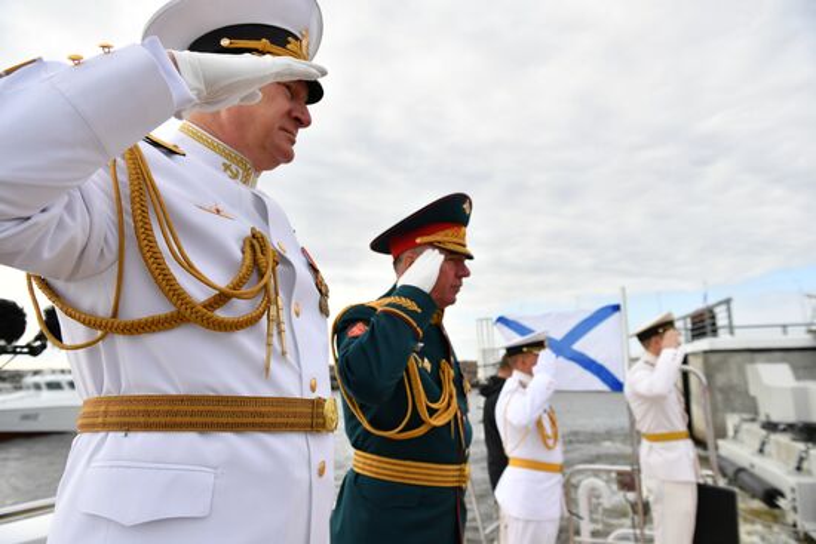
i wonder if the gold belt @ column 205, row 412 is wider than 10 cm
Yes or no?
no

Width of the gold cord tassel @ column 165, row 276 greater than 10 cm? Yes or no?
yes

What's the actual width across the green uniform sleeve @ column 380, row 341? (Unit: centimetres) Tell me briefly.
I'd say 18.2 cm.

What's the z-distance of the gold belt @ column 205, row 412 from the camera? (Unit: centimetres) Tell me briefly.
I'd estimate 106.4 cm.

